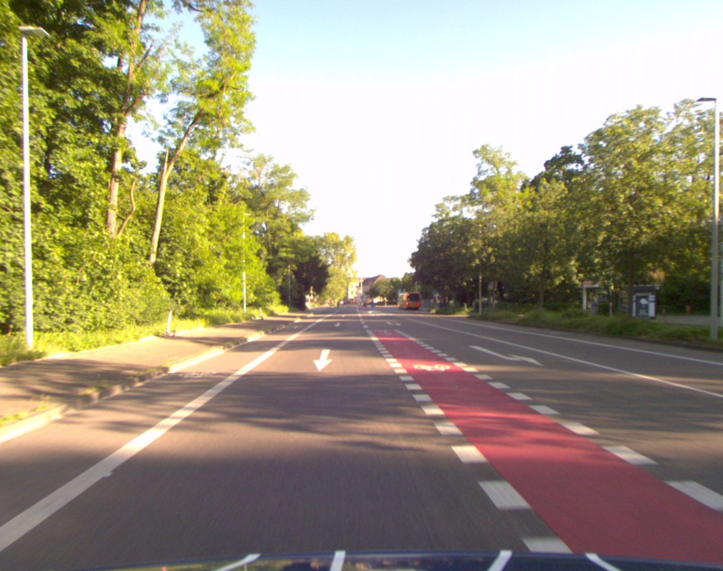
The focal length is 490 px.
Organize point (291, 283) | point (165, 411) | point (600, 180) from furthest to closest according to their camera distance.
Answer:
point (291, 283), point (600, 180), point (165, 411)

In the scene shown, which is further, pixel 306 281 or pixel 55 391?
pixel 306 281

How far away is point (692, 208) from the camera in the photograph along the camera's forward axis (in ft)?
68.2

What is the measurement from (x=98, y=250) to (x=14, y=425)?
11.2 meters

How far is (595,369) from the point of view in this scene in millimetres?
11799

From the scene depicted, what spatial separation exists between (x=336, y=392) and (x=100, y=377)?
5.40 metres

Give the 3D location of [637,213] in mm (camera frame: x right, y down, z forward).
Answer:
(11364, -2935, 21020)

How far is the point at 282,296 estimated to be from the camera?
6542 cm

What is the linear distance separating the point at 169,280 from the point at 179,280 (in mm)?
703

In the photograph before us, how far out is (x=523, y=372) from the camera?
11.2 metres

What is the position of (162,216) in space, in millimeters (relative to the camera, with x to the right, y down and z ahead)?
(-11407, -3895, 27636)

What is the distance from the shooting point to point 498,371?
11309 mm

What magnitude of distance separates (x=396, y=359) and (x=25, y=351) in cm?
970

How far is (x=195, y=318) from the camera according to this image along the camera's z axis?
28.2 m

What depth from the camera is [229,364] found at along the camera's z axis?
13.6 metres

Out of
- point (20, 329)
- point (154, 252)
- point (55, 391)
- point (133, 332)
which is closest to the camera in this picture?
point (55, 391)

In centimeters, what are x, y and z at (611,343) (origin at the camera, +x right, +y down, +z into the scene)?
(1009, 238, 2026)

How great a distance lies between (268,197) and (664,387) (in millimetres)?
56605

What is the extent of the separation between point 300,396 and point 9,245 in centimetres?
1111

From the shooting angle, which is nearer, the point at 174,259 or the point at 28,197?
the point at 28,197

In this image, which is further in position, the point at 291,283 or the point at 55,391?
the point at 291,283

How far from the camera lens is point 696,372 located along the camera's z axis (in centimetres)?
1141

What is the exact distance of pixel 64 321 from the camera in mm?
15136
